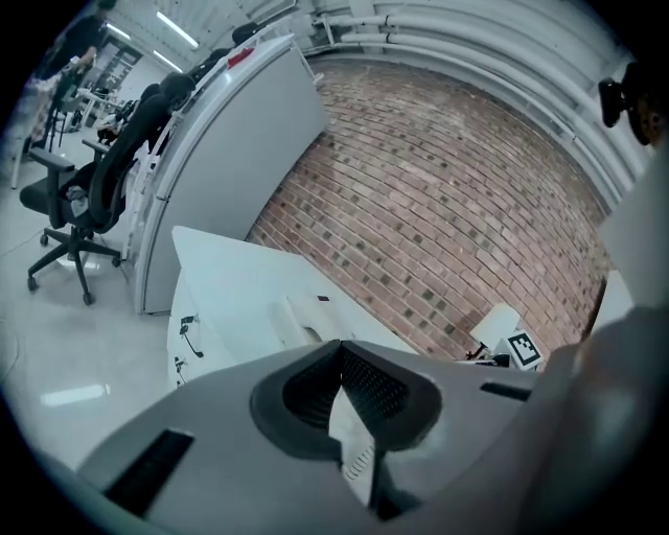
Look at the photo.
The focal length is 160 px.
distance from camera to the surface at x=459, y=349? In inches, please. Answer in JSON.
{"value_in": 21.6}
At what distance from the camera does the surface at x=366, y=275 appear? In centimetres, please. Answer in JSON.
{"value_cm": 70.5}
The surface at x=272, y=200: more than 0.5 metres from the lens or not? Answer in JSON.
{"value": true}
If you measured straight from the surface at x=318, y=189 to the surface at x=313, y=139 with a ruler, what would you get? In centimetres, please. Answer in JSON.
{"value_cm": 31.7}
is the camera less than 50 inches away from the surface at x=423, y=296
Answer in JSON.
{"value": true}
